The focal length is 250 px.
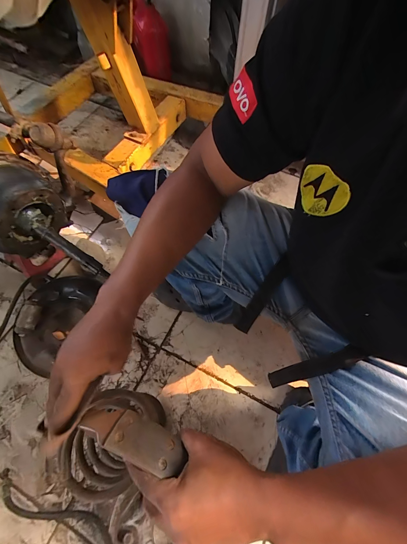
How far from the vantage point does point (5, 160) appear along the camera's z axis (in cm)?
45.7

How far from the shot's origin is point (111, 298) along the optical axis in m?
0.275

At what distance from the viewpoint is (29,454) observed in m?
0.572

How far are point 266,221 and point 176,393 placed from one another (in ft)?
1.624

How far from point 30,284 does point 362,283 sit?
2.747 ft

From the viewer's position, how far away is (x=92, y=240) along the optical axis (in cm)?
81.7

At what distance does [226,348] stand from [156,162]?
29.69 inches

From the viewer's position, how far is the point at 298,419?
1.661 ft

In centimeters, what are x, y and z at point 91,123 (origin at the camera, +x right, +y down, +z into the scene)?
(-47.2, -62.5, 103.9)

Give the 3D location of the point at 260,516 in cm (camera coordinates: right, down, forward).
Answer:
(4.6, 20.0, 20.1)

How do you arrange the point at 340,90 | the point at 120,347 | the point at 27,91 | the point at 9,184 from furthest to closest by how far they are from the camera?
1. the point at 27,91
2. the point at 9,184
3. the point at 120,347
4. the point at 340,90

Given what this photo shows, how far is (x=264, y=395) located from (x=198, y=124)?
1.026m

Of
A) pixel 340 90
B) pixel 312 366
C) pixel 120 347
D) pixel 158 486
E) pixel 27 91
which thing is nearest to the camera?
pixel 340 90

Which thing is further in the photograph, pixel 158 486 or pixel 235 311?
pixel 235 311

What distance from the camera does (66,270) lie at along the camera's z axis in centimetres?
78.9

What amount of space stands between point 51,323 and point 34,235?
281 mm

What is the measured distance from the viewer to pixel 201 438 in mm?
251

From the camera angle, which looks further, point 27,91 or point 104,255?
point 27,91

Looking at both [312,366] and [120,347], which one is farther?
[312,366]

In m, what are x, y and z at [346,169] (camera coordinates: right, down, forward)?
(0.119, -0.085, 0.204)

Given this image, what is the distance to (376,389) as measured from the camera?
31.3cm

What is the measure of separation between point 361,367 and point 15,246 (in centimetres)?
62.4

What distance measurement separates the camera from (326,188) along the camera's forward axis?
0.228m
